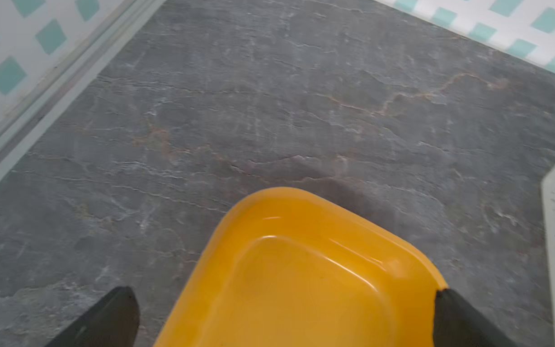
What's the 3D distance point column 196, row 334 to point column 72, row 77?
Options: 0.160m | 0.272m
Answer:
0.272m
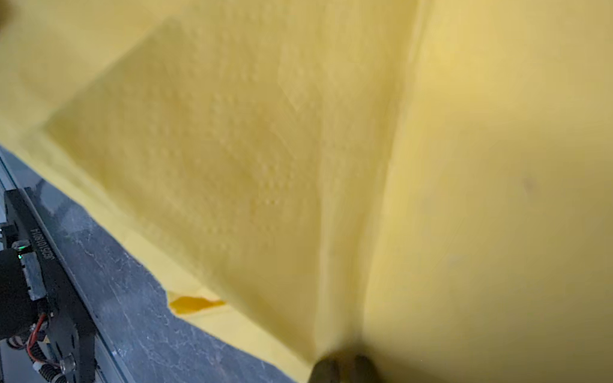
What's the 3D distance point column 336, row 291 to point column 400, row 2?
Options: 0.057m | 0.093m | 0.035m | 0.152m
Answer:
0.057m
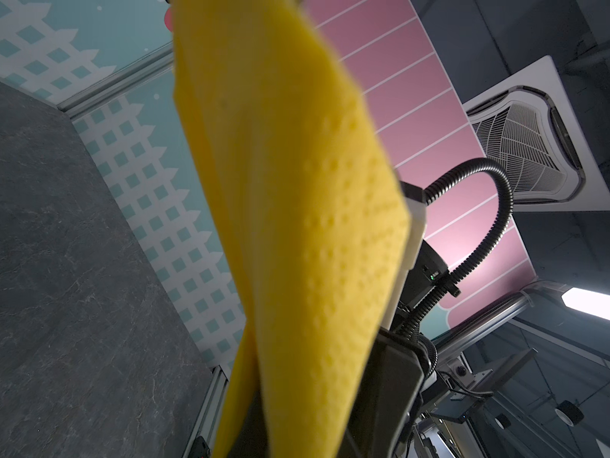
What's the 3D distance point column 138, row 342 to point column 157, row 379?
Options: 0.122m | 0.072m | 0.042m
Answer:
0.072m
